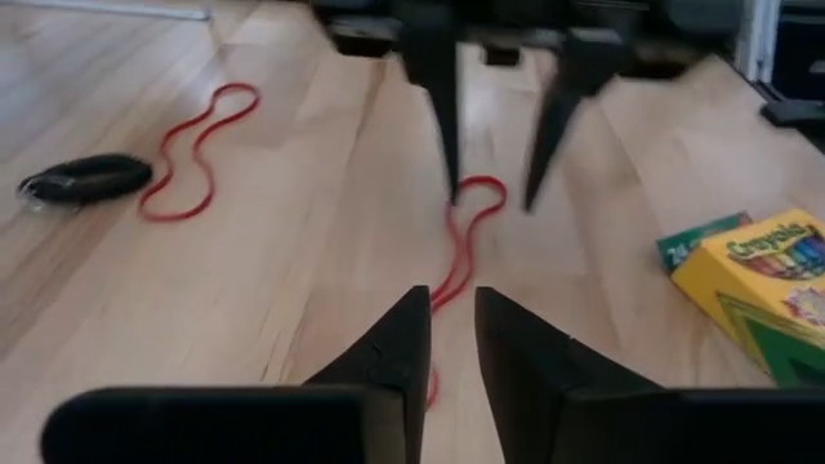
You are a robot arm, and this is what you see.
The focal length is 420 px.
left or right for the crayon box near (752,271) Right.
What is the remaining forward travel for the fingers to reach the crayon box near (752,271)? ~68 mm.
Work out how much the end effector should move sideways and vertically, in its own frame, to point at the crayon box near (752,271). Right 136 mm and down 21 mm.
